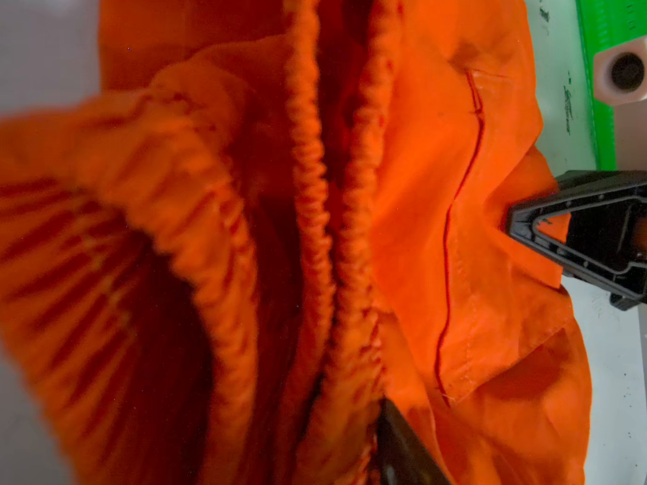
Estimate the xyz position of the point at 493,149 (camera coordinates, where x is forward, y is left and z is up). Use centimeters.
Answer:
(13.1, -6.7, 3.5)

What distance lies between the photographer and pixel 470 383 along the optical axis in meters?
0.159

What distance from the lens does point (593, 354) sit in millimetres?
369

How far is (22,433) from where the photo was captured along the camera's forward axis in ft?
0.221

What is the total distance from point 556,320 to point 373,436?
0.567 ft

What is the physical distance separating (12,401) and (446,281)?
0.454 feet

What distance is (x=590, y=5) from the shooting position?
14.78 inches

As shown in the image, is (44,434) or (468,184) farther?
(468,184)

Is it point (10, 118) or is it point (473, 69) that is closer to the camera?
point (10, 118)

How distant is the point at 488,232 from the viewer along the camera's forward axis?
6.85 inches

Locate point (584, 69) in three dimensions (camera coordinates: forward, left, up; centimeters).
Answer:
(40.0, -31.0, 19.4)

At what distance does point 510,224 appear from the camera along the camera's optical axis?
7.30 inches

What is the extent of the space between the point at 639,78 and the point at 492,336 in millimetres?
167

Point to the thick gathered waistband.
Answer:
[305, 150]

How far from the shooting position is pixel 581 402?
0.192 meters

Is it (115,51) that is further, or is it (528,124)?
(528,124)

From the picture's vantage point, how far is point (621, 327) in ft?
1.527

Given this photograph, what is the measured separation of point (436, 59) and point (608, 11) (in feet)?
1.381
